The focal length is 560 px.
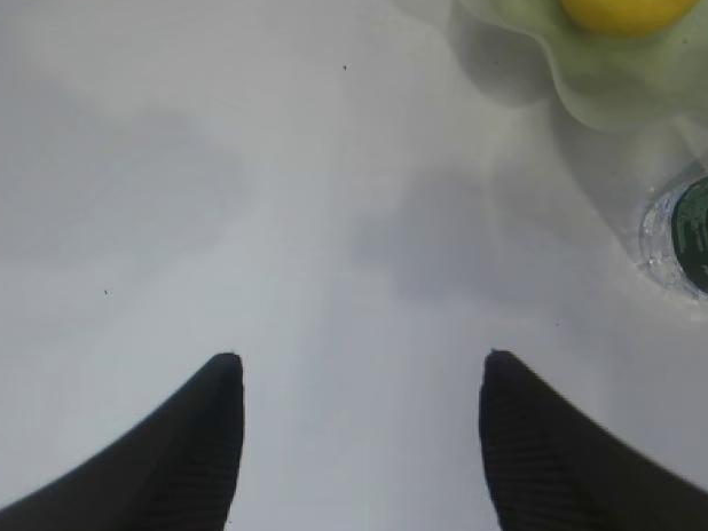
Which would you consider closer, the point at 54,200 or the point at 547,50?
the point at 547,50

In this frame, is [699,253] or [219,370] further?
[699,253]

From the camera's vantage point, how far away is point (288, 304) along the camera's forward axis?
0.25m

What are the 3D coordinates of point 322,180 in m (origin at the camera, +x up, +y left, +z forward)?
(0.040, 0.015, 0.259)

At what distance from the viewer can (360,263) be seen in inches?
10.14

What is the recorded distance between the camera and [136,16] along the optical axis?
257 millimetres

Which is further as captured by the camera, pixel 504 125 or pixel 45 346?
pixel 504 125

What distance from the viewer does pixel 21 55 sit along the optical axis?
0.25 m

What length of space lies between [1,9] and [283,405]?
0.717 feet

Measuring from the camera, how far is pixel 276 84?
0.26 m

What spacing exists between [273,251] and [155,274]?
52 mm

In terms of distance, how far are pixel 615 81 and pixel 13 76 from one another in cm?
27.9

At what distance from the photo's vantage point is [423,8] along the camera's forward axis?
0.886ft

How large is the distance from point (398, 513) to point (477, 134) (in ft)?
0.58

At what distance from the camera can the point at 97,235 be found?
248mm

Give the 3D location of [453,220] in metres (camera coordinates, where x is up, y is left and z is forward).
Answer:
(0.021, -0.046, 0.263)

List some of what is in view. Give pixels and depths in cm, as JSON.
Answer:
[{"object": "bottle", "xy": [690, 234], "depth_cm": 23.3}, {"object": "pear", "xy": [627, 6], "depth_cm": 23.4}]

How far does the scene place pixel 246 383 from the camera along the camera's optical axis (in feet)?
0.82
